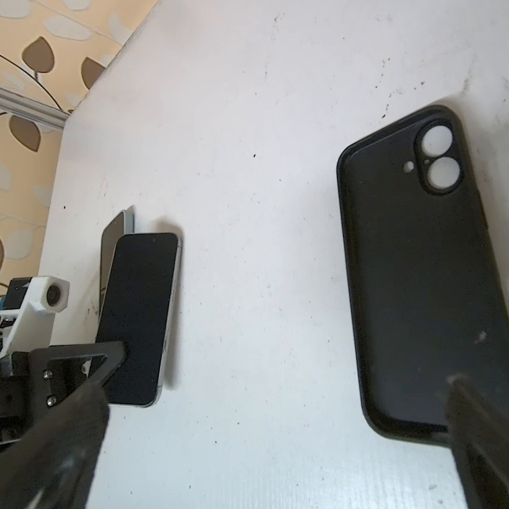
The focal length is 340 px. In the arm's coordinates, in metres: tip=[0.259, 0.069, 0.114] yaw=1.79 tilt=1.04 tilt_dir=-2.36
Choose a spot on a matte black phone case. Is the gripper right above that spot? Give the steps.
Matte black phone case: at (431, 326)
Where the gripper would land: (414, 378)
Gap right in the image ~ 0.012 m
Gap up in the image ~ 0.022 m
Image right, in the arm's axes = (cos(yaw), sin(yaw)) = (cos(1.79), sin(1.79)) = (-0.217, 0.976)
Image up, in the arm's axes = (-sin(yaw), cos(yaw)) = (-0.976, -0.217)
Move = gap right * image right + gap up * image up = 0.012 * (-0.217, 0.976) + 0.022 * (-0.976, -0.217) = (-0.024, 0.007) m
New position = tip + move = (0.259, 0.069) + (-0.024, 0.007) = (0.235, 0.076) m
Distance to move = sqrt((-0.024)**2 + 0.007**2) = 0.025 m
Lined up (within 0.02 m)? 0.025 >= 0.02, so no
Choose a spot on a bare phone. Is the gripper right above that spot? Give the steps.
Bare phone: at (138, 305)
Where the gripper would land: (414, 378)
Gap right in the image ~ -0.257 m
Gap up in the image ~ 0.048 m
Image right, in the arm's axes = (cos(yaw), sin(yaw)) = (cos(1.79), sin(1.79)) = (-0.217, 0.976)
Image up, in the arm's axes = (-sin(yaw), cos(yaw)) = (-0.976, -0.217)
Move = gap right * image right + gap up * image up = -0.257 * (-0.217, 0.976) + 0.048 * (-0.976, -0.217) = (0.009, -0.261) m
New position = tip + move = (0.259, 0.069) + (0.009, -0.261) = (0.268, -0.192) m
Distance to move = sqrt(0.009**2 + (-0.261)**2) = 0.261 m
Lined up (within 0.02 m)? 0.261 >= 0.02, so no
